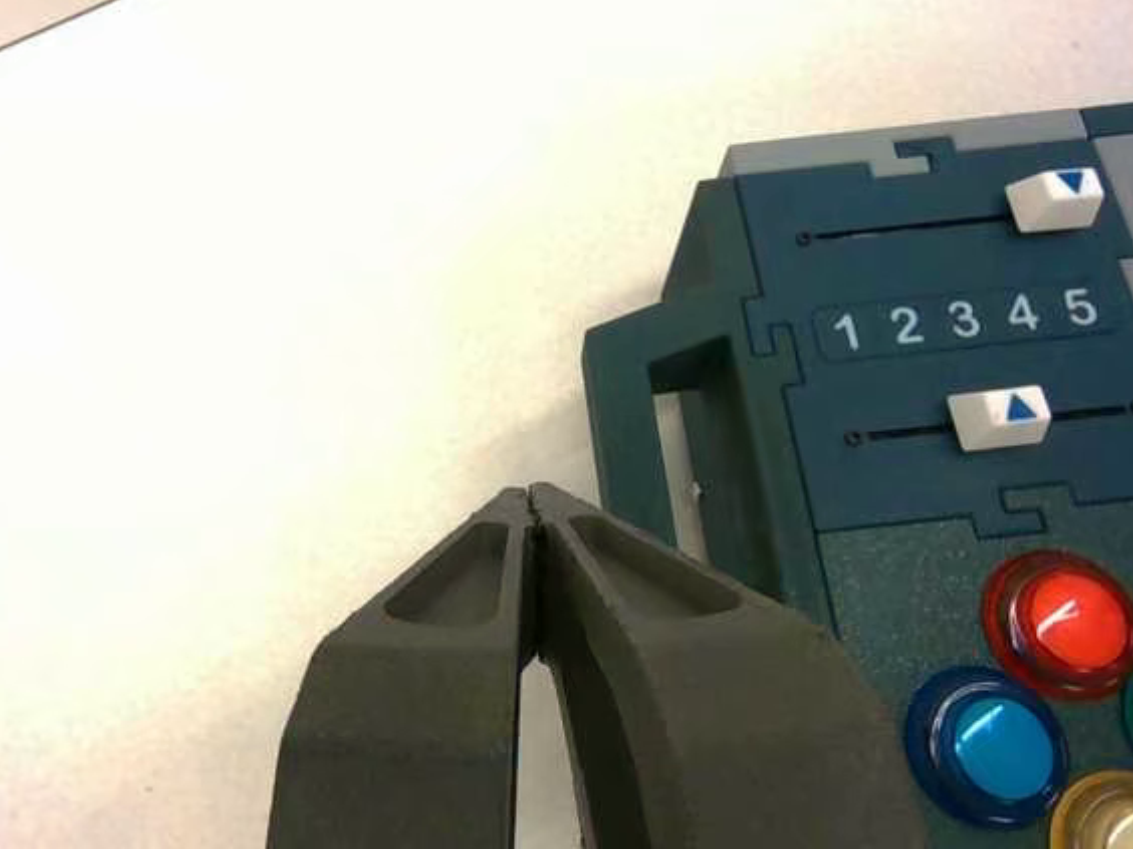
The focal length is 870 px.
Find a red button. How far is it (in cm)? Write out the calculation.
Position in the image: (1075, 621)
Endpoints: (1061, 550), (1061, 699)
Span in the image = 699 - 550 = 149 px
Real span ~ 3.3 cm
Depth = focal length * real span / span in the image = 870 * 3.3 / 149 = 19.3 cm
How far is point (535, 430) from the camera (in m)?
0.310
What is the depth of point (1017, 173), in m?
0.237
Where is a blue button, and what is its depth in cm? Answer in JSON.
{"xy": [1003, 749], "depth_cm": 18.1}
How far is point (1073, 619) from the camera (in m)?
0.189
